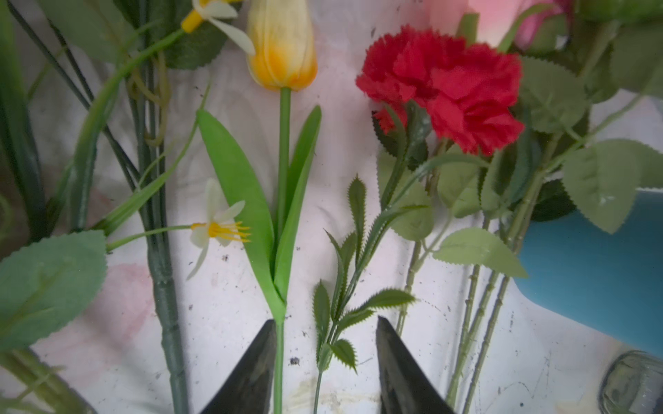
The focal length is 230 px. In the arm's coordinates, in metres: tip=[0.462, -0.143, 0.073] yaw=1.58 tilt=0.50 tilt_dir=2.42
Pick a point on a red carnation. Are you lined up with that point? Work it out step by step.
Red carnation: pixel (444, 85)
Going straight down, the gripper lands at: (298, 279)
Gap right in the image: about 0.042 m
Gap up in the image: about 0.091 m
Image right, in the arm's axes = (cos(yaw), sin(yaw)) = (cos(1.58), sin(1.58)) = (-0.009, 1.000)
Image up, in the arm's axes = (-sin(yaw), cos(yaw)) = (-1.000, -0.009)
Move = gap right * image right + gap up * image up = 0.042 * (-0.009, 1.000) + 0.091 * (-1.000, -0.009) = (-0.091, 0.041) m
Target = tip + move = (0.462, -0.143) + (-0.091, 0.041) = (0.371, -0.102) m
Length of the move = sqrt((-0.091)^2 + 0.041^2) = 0.100 m
Lined up (within 0.02 m)? 0.100 >= 0.02, so no
